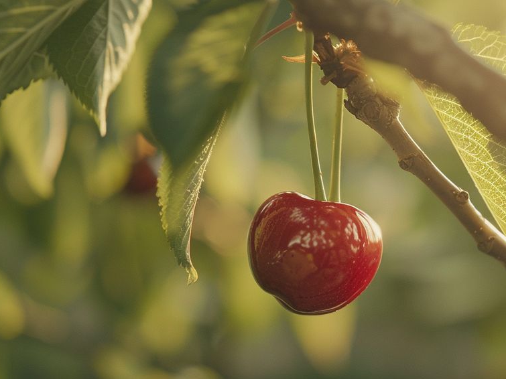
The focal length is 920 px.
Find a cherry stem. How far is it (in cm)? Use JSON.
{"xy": [310, 118], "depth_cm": 16.8}
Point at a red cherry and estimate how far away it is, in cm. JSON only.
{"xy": [313, 251], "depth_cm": 17.8}
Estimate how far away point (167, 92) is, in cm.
12.5
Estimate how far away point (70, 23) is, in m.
0.133
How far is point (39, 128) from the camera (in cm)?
23.4
